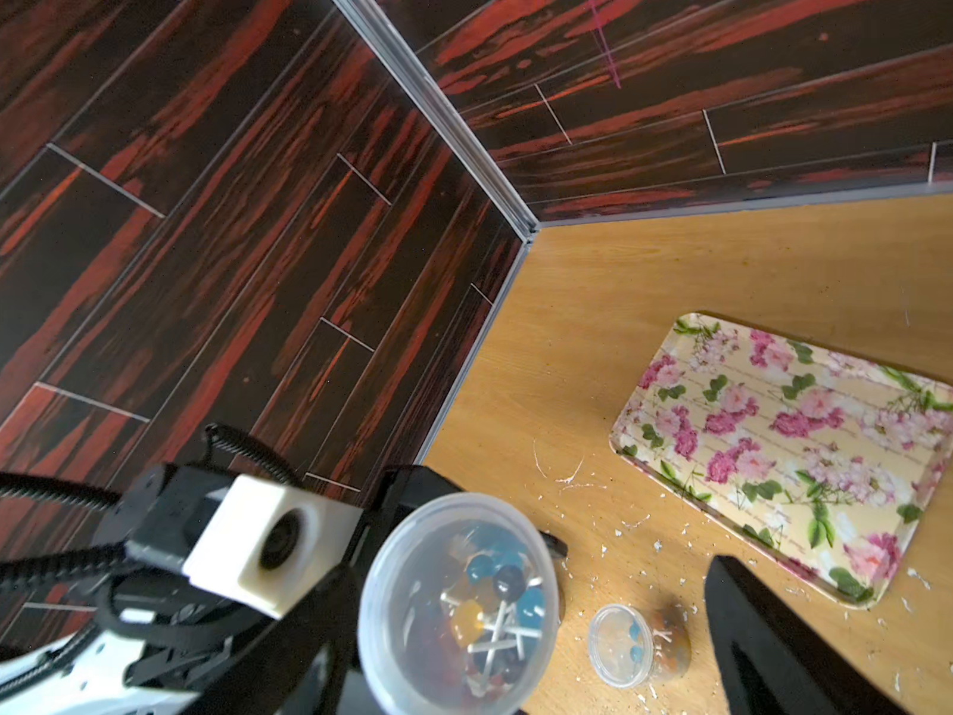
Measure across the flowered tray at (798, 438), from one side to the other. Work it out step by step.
Real size ≈ 21.2 cm
Edge pixels: (737, 535), (826, 350)
Size in pixels = √((826 - 737)² + (535 - 350)²) = 205 px
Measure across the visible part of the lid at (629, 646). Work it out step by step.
Real size ≈ 5.3 cm
Edge pixels: (588, 646), (652, 646)
Size in pixels = 652 - 588 = 64 px
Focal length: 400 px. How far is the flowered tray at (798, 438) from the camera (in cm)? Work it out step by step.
Depth = focal length × real size / size in pixels = 400 × 21.2 / 205 = 41.4 cm
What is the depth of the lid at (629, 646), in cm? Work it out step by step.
Depth = focal length × real size / size in pixels = 400 × 5.3 / 64 = 33.1 cm
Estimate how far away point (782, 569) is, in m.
0.387
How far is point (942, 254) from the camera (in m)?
0.427
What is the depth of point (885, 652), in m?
0.324
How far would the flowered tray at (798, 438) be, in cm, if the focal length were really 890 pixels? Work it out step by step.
Depth = focal length × real size / size in pixels = 890 × 21.2 / 205 = 92.0 cm
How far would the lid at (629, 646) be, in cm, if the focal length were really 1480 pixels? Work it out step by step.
Depth = focal length × real size / size in pixels = 1480 × 5.3 / 64 = 122.6 cm
